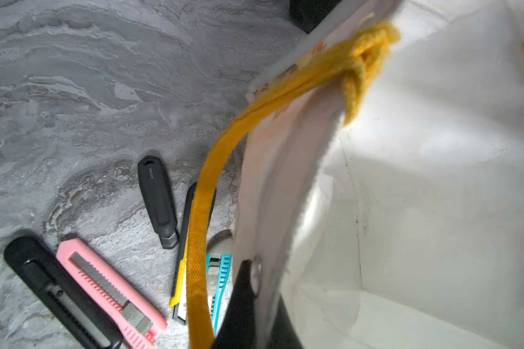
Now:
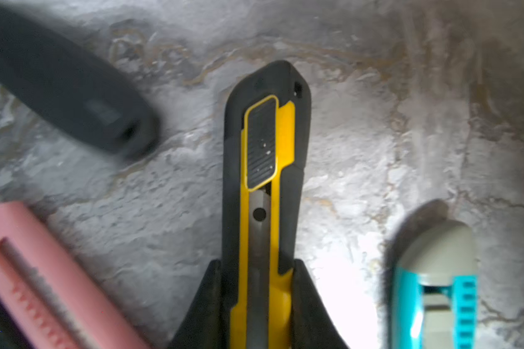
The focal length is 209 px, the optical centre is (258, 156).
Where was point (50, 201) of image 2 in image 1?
[89, 237]
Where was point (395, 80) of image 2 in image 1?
[231, 173]
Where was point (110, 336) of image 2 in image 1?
[119, 284]
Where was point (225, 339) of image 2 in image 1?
on the gripper
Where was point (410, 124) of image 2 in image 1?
[237, 188]
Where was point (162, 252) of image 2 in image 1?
[138, 251]
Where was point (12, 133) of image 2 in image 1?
[71, 211]
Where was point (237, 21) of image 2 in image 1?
[168, 156]
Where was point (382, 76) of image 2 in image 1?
[226, 172]
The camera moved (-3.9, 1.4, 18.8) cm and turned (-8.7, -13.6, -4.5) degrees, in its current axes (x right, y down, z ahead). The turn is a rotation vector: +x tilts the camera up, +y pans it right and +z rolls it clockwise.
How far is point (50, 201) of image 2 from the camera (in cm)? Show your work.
Same point in image 1: (89, 237)
Lens distortion: small
Corrected for the turn = (89, 237) rotated by (8.7, 13.6, 4.5) degrees = (160, 184)
Disparity in x = 160 - 50 = 110 px
Pixels from centre = 160 - 258 = -98 px
Depth = (focal length × move right - pixels from centre × move ahead) / disparity = (209 × (-3.9) - (-98) × 18.8) / 110 = (-815.1 - (-1842.4)) / 110 = 1027.3 / 110 = 9.3 cm
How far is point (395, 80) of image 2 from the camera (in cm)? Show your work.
Same point in image 1: (231, 173)
Lens distortion: small
Corrected for the turn = (231, 173) rotated by (8.7, 13.6, 4.5) degrees = (281, 141)
Disparity in x = 281 - 395 = -114 px
Pixels from centre = 281 - 258 = 23 px
Depth = (focal length × move right - pixels from centre × move ahead) / disparity = (209 × (-3.9) - 23 × 18.8) / (-114) = (-815.1 - 432.4) / (-114) = -1247.5 / (-114) = 10.9 cm
